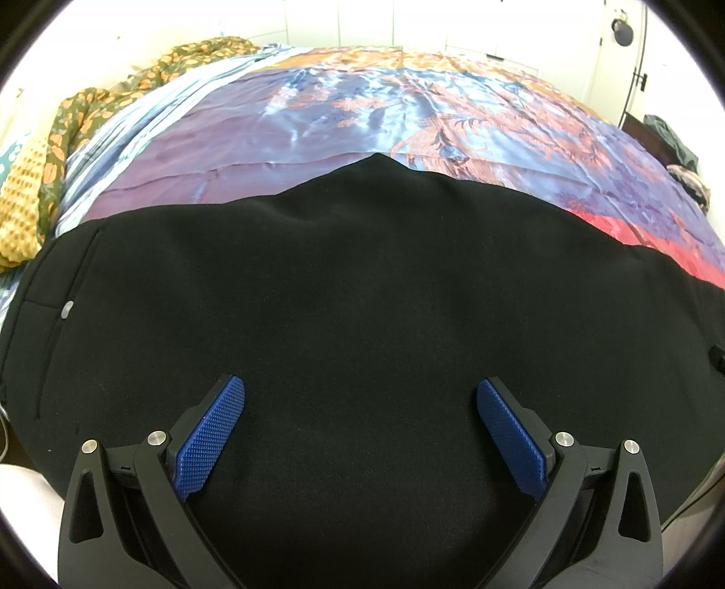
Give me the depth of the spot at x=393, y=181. approximately 0.155 m
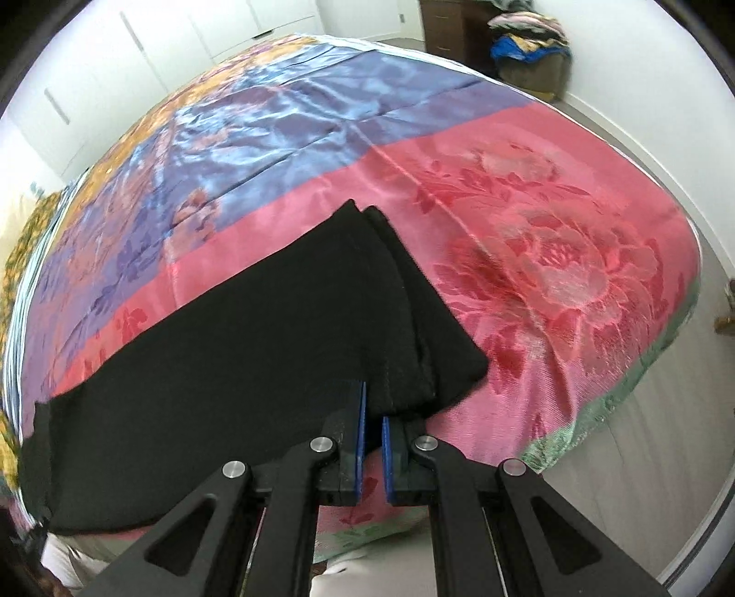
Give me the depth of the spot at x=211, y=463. approximately 0.129 m
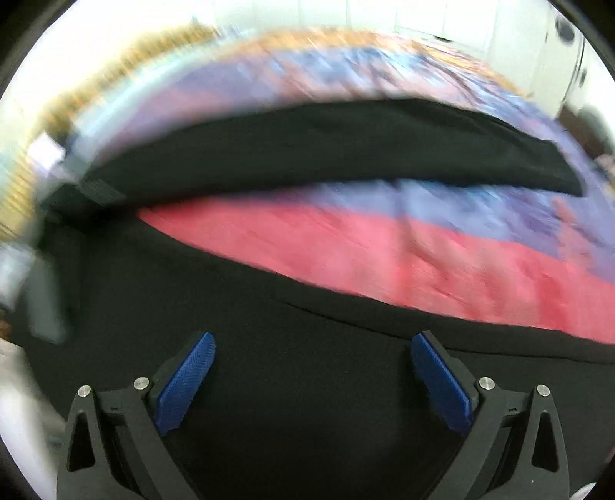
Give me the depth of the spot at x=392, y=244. approximately 0.156 m
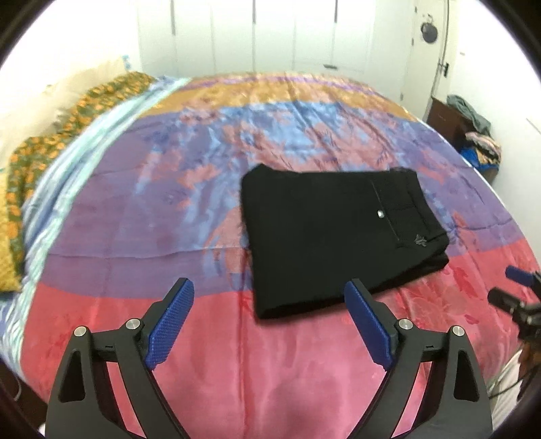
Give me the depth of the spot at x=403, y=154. approximately 0.453 m
